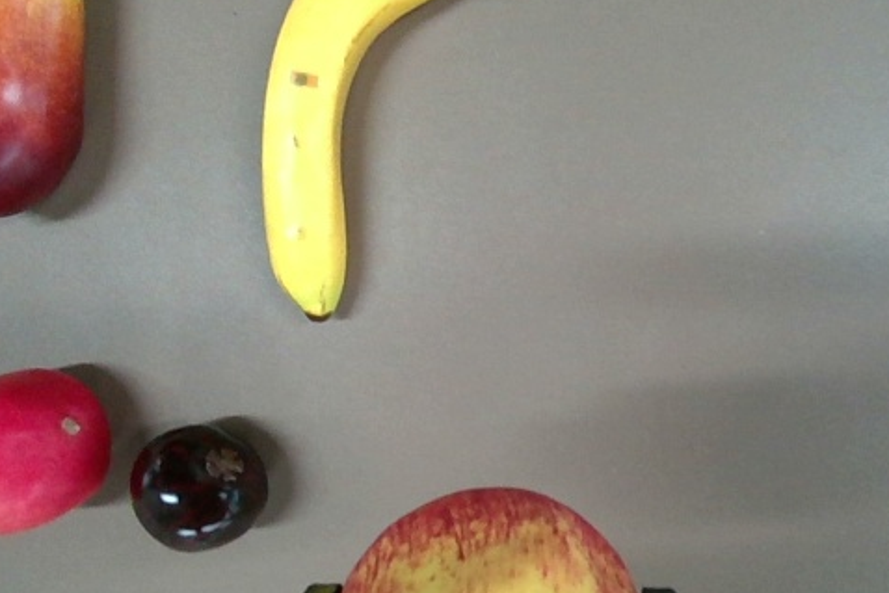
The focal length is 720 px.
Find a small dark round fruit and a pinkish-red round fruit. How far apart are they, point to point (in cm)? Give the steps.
Small dark round fruit: at (199, 486), depth: about 32.7 cm
Pinkish-red round fruit: at (10, 450), depth: about 31.3 cm
Gap across the image: about 7.9 cm
Depth gap = 32.7 - 31.3 = 1.4 cm
Distance = sqrt(gap across the image^2 + depth gap^2) = sqrt(7.9^2 + 1.4^2) = 8.0 cm
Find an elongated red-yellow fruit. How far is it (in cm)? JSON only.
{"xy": [6, 73], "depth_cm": 30.1}
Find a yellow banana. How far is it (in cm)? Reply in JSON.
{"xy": [322, 99], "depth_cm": 31.3}
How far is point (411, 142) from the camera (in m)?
0.35
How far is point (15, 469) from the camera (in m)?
0.32
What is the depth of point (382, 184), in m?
0.35
